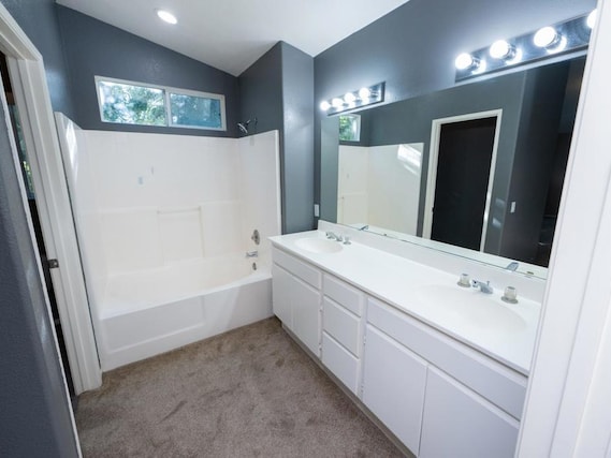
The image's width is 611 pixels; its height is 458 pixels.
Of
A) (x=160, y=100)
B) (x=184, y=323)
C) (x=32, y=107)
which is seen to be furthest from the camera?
(x=160, y=100)

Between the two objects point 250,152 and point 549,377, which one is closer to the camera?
point 549,377

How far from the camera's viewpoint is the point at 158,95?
9.30 feet

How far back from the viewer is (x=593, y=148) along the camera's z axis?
0.35 m

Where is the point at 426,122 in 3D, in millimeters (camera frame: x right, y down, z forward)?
(768, -669, 1691)

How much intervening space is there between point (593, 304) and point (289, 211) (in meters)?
2.32

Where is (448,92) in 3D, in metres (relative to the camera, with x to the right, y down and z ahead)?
(0.83, -0.79, 1.54)

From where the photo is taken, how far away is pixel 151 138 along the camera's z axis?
283 centimetres

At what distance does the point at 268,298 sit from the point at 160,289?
48.1 inches

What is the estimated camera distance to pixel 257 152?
284 cm

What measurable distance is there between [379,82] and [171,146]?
7.11 ft

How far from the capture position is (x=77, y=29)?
2.34m

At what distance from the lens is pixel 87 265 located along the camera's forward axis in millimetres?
1863

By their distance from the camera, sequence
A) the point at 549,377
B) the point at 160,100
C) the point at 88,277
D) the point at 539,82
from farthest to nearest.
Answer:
the point at 160,100 > the point at 88,277 > the point at 539,82 > the point at 549,377

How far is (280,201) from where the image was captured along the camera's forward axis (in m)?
2.61

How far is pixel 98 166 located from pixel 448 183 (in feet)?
9.76

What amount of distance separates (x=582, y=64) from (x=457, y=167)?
2.10 feet

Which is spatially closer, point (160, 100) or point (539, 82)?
point (539, 82)

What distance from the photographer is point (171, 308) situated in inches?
87.2

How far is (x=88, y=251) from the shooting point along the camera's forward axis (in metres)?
1.98

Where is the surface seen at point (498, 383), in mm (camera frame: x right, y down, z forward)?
(666, 531, 912)

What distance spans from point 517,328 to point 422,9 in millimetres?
1777
